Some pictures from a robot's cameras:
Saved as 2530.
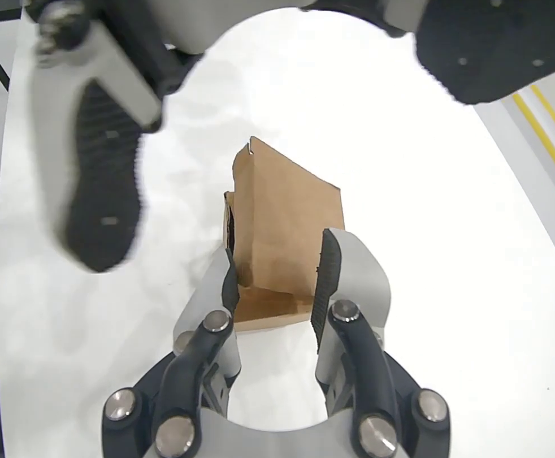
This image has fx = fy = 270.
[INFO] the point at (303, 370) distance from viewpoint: 0.226 m
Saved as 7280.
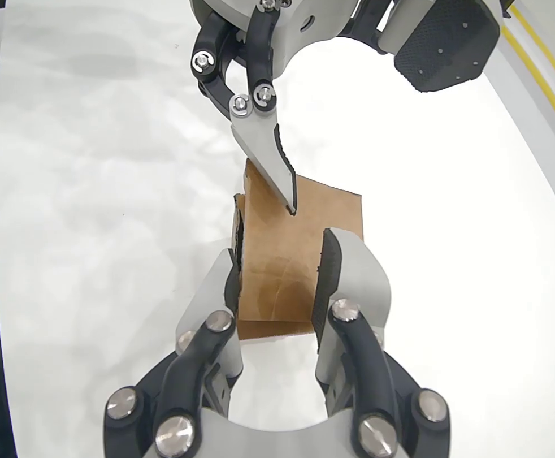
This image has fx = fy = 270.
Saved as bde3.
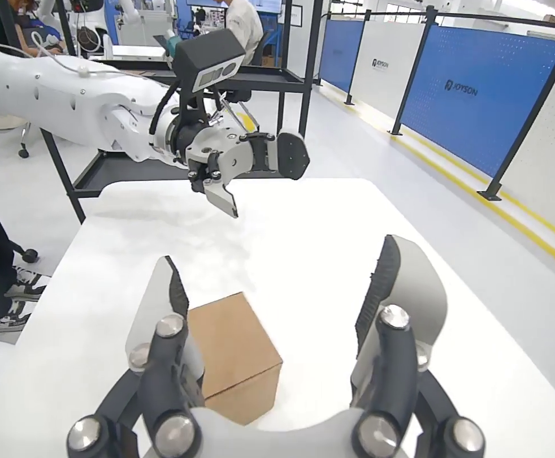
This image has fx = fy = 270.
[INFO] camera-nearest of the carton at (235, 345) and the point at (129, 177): the carton at (235, 345)
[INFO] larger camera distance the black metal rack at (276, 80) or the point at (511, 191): the point at (511, 191)
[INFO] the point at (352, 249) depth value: 0.445 m
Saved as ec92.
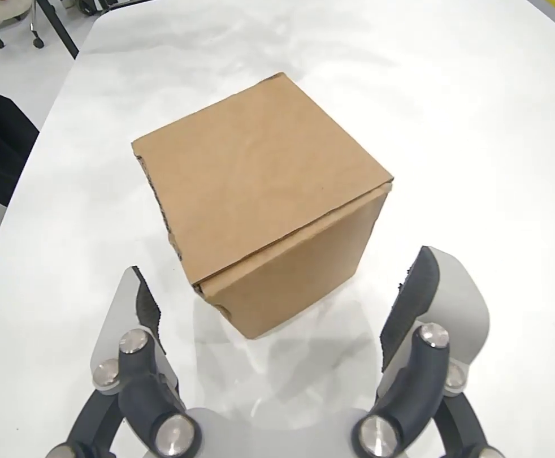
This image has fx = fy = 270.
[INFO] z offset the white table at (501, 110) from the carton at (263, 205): 0.129 m
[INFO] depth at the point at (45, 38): 1.661 m
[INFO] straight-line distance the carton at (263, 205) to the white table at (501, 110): 0.262 m
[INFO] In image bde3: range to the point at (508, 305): 1.160 m
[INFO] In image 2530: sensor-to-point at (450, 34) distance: 0.069 m
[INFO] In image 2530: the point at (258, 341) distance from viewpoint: 0.229 m
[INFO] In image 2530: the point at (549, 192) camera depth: 1.337 m
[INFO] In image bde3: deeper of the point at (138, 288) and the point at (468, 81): the point at (468, 81)
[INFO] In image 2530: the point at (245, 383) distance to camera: 0.215 m
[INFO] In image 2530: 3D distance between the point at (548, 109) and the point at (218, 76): 2.242 m
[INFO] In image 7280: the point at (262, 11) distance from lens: 0.112 m
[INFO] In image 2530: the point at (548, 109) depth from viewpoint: 1.574 m
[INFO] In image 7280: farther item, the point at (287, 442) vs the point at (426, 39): the point at (426, 39)
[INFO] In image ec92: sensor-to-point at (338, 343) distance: 0.153 m
